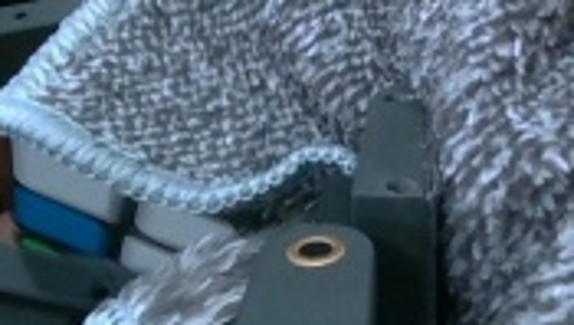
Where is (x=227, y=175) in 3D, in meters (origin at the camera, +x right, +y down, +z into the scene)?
(-0.008, 0.002, 0.114)

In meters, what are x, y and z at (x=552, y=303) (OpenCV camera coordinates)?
(0.025, 0.014, 0.067)

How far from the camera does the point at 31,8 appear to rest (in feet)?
0.62

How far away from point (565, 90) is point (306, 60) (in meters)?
0.04

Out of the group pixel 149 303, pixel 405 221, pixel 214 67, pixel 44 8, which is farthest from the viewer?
pixel 44 8

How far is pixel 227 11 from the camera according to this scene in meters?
0.12

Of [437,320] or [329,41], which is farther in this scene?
[329,41]

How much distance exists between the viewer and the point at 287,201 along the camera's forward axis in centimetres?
11.0

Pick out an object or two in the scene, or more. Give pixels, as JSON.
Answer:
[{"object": "cube", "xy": [73, 205]}]

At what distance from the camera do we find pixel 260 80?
116 mm

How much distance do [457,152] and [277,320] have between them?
0.03 metres

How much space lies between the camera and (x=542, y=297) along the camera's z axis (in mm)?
67

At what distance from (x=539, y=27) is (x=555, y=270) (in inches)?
1.08

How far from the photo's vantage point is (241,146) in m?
0.11

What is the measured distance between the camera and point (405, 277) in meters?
0.07

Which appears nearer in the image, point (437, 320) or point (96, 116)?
point (437, 320)

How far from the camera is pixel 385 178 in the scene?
7.6 centimetres
